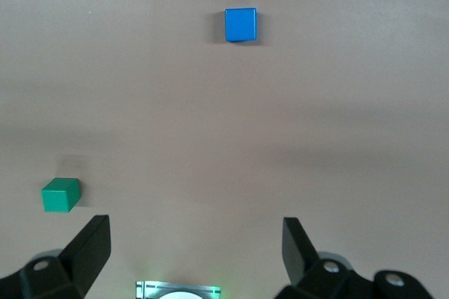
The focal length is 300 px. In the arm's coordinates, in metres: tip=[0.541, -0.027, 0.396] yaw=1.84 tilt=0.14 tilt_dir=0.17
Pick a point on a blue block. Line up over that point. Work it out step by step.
Blue block: at (241, 20)
Spot straight below the gripper: (213, 95)
Gap right in the picture ≈ 0.047 m
Gap up in the picture ≈ 0.129 m
Picture right, in the arm's axes = (cos(yaw), sin(yaw)) = (cos(1.84), sin(1.84)) = (-0.266, 0.964)
Picture up, in the arm's axes = (-sin(yaw), cos(yaw)) = (-0.964, -0.266)
Move = gap right × picture right + gap up × picture up = 0.047 × (-0.266, 0.964) + 0.129 × (-0.964, -0.266) = (-0.137, 0.011) m
New position = tip + move = (0.541, -0.027) + (-0.137, 0.011) = (0.404, -0.016) m
Length of the move = √((-0.137)² + 0.011²) = 0.137 m
Lined up to begin with (within 0.02 m)? 0.137 ≥ 0.02, so no
